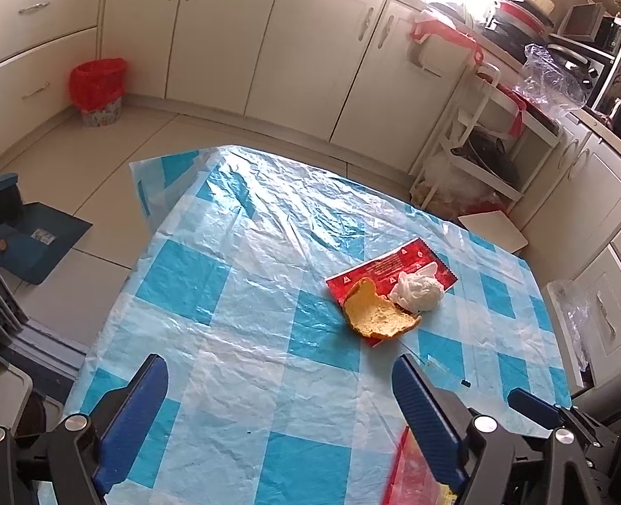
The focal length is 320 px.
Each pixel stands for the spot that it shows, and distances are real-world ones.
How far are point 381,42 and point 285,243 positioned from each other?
3.429 feet

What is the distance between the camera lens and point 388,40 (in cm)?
93.2

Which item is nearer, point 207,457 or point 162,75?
point 207,457

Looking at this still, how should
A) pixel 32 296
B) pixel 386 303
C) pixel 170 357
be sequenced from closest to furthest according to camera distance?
1. pixel 170 357
2. pixel 386 303
3. pixel 32 296

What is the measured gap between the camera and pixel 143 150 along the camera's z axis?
0.998 m

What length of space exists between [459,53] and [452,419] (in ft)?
3.717

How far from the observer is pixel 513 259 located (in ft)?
1.366

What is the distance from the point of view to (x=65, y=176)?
786mm

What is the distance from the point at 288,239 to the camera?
0.280 meters

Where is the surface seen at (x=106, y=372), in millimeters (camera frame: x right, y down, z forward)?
(-120, 70, 149)

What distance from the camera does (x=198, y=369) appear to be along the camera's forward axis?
17.6 cm

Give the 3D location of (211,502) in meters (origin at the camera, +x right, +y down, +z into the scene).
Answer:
(-0.050, 0.134, 0.124)

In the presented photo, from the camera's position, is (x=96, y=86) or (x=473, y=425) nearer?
(x=473, y=425)

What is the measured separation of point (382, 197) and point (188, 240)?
24.3 centimetres

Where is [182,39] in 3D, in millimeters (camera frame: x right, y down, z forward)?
(-470, -851, 966)

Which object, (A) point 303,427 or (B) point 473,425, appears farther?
(A) point 303,427

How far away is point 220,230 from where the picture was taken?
25.6cm

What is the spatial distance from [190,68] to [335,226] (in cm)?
115.0

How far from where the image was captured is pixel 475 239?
406 millimetres

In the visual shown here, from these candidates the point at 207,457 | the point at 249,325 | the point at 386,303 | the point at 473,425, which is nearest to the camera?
the point at 473,425

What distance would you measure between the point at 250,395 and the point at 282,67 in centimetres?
118.3

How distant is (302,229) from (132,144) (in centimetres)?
103.1

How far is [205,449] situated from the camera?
145mm
